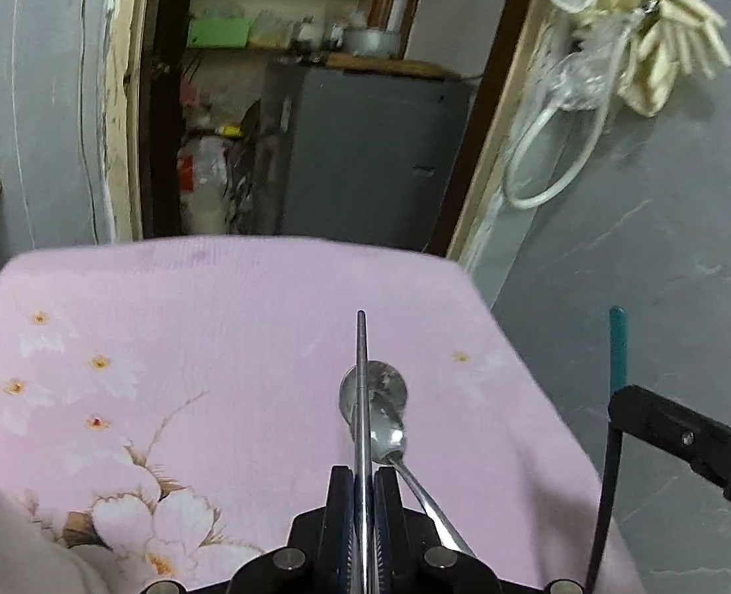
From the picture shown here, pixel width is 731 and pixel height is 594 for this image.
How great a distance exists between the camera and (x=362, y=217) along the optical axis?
117.3 centimetres

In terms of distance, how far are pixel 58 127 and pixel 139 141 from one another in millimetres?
158

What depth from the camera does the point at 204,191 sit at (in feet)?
4.731

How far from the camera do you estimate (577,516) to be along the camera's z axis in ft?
0.683

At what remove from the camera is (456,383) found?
0.286 meters

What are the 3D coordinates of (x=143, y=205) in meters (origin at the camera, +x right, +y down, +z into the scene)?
(-0.413, -0.191, 0.680)

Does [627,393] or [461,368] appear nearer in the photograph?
[627,393]

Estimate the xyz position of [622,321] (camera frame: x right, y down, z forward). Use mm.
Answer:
(106, 5, 145)

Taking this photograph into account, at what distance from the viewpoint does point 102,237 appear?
60.9cm

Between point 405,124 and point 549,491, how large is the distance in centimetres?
100.4

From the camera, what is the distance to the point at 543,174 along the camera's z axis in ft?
2.516

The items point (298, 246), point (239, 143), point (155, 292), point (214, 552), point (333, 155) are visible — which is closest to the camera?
point (214, 552)

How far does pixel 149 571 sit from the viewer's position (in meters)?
0.138

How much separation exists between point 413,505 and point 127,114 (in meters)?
0.669

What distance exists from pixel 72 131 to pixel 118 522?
0.607 m

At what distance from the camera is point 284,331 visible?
28.7 centimetres

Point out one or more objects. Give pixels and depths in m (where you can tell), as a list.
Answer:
- thin metal chopstick (360,391)
- grey cabinet (368,153): 1.051 m
- pink cloth (210,337): 0.265 m

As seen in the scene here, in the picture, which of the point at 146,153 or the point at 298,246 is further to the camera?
the point at 146,153
